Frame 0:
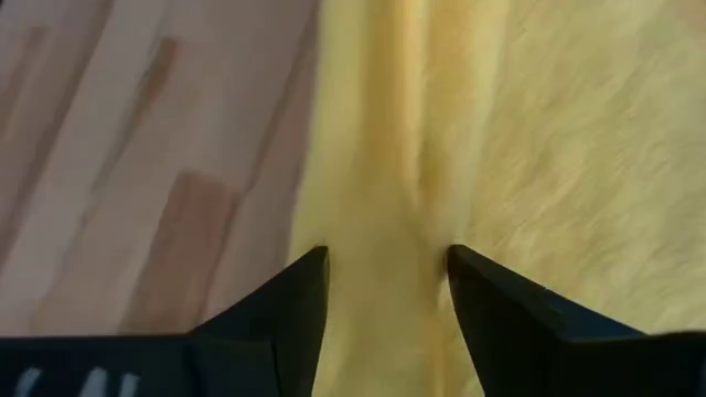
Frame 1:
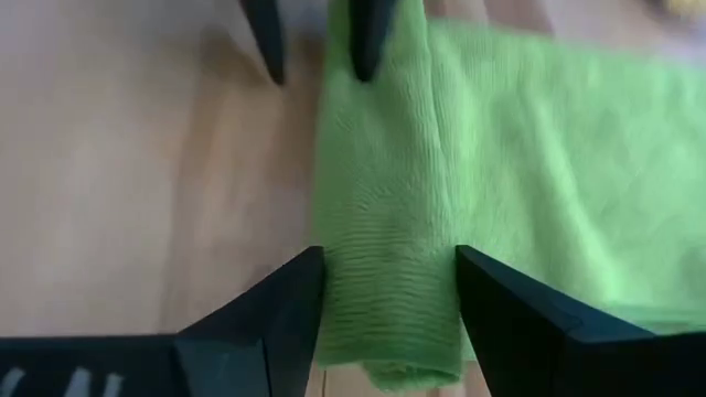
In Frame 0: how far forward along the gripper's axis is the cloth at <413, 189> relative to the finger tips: 4.0 centimetres along the approach axis.
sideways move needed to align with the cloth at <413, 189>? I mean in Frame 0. About 1.2 centimetres to the right.
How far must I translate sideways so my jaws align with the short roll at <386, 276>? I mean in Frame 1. Just about 0.2 centimetres to the left.
